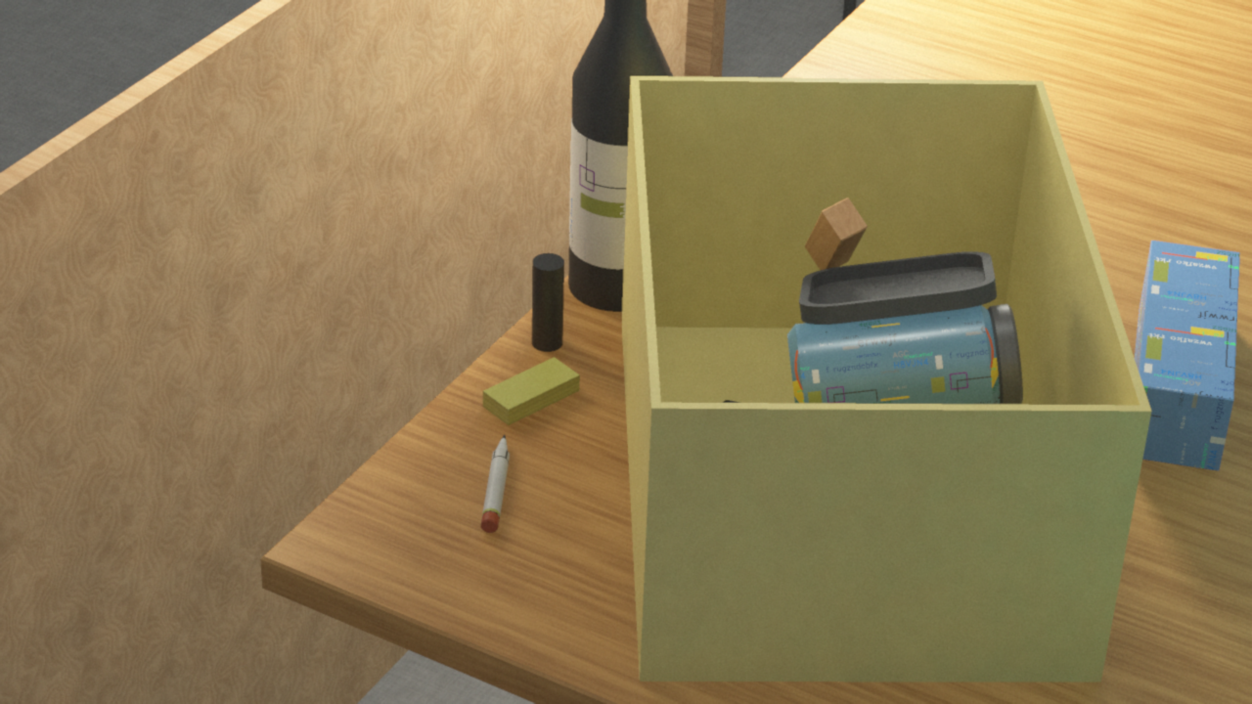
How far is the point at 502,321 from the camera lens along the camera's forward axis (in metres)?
2.665

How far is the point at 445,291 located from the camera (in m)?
2.532

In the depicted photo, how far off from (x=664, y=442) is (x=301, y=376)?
86.5 cm

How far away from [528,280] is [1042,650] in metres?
1.146

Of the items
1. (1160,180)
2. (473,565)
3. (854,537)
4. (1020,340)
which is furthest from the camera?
(1160,180)

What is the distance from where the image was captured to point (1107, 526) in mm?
1580

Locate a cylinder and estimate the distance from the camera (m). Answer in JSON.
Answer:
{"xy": [548, 302], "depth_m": 1.911}

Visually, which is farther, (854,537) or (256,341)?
(256,341)

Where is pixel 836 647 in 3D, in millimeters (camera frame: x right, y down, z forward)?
(135, 189, 1632)

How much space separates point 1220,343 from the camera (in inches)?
73.22

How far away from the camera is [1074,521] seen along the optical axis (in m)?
1.577

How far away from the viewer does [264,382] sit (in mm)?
2279

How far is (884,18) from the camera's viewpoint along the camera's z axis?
2391 mm

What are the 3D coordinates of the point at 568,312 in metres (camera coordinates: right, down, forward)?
(-0.044, -0.031, 1.981)

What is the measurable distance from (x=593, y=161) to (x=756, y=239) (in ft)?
0.446

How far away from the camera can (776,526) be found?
61.88 inches

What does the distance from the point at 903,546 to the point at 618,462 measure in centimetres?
30.5

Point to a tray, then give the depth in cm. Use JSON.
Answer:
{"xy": [897, 287], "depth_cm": 170.9}

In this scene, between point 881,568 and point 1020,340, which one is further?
point 1020,340
